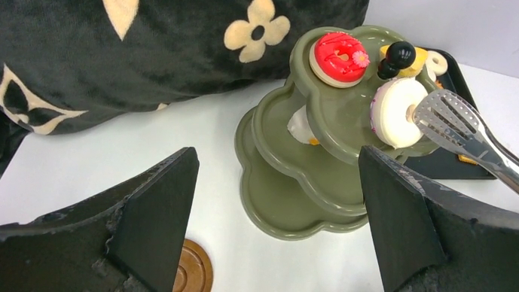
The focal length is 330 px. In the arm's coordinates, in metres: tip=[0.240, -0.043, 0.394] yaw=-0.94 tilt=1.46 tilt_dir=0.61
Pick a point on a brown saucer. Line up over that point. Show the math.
Brown saucer: pixel (193, 277)
Where the gripper would land: (217, 268)
Offset right in the image ~ -0.031 m
Offset up in the image ~ -0.013 m
Image right, in the arm's axes = (cos(yaw), sin(yaw)) = (cos(-0.94), sin(-0.94)) = (0.590, -0.808)
Image up, in the arm's axes = (-sin(yaw), cos(yaw)) = (0.808, 0.590)
Move = offset right * image right + offset up * image up = -0.031 * (0.590, -0.808) + (-0.013) * (0.808, 0.590) = (-0.029, 0.017) m
Goal = tip + move = (0.240, -0.043) + (-0.029, 0.017) = (0.211, -0.026) m
Length of the move = sqrt((-0.029)**2 + 0.017**2) = 0.034 m
Lined up already (within 0.02 m)? 0.034 >= 0.02, so no
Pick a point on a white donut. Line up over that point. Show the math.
White donut: pixel (400, 94)
Where the gripper would land: (217, 268)
Offset right in the image ~ 0.141 m
Offset up in the image ~ 0.119 m
Image right, in the arm's axes = (cos(yaw), sin(yaw)) = (cos(-0.94), sin(-0.94)) = (0.590, -0.808)
Image up, in the arm's axes = (-sin(yaw), cos(yaw)) = (0.808, 0.590)
Move = offset right * image right + offset up * image up = 0.141 * (0.590, -0.808) + 0.119 * (0.808, 0.590) = (0.179, -0.044) m
Goal = tip + move = (0.240, -0.043) + (0.179, -0.044) = (0.419, -0.087) m
Length of the move = sqrt(0.179**2 + (-0.044)**2) = 0.184 m
Lined up already (within 0.02 m)? 0.184 >= 0.02, so no
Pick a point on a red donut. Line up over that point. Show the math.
Red donut: pixel (337, 58)
Where the gripper would land: (217, 268)
Offset right in the image ~ 0.093 m
Offset up in the image ~ 0.178 m
Image right, in the arm's axes = (cos(yaw), sin(yaw)) = (cos(-0.94), sin(-0.94)) = (0.590, -0.808)
Image up, in the arm's axes = (-sin(yaw), cos(yaw)) = (0.808, 0.590)
Move = offset right * image right + offset up * image up = 0.093 * (0.590, -0.808) + 0.178 * (0.808, 0.590) = (0.199, 0.030) m
Goal = tip + move = (0.240, -0.043) + (0.199, 0.030) = (0.439, -0.013) m
Length of the move = sqrt(0.199**2 + 0.030**2) = 0.201 m
Lined up already (within 0.02 m)? 0.201 >= 0.02, so no
